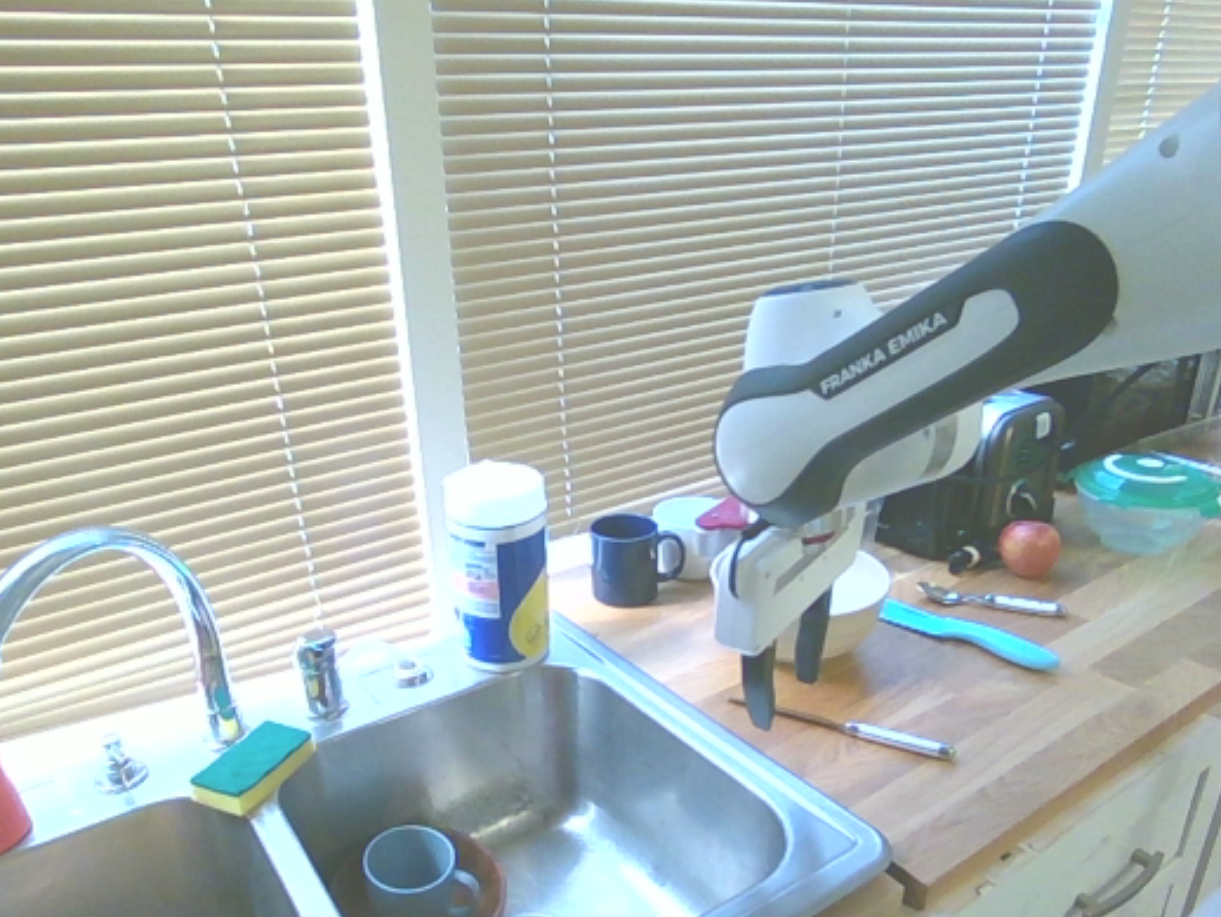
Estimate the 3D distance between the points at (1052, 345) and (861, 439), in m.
0.11
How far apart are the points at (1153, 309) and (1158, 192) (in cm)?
4.8
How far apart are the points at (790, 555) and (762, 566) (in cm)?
4.4
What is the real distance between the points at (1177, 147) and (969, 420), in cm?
21.1
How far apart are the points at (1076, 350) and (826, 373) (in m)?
0.12
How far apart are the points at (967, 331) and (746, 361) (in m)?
0.23
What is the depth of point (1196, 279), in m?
0.38
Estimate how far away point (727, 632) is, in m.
0.68
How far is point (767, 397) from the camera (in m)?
0.54
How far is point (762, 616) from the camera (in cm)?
67.6
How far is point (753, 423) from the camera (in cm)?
54.7
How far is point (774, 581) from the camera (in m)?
0.69
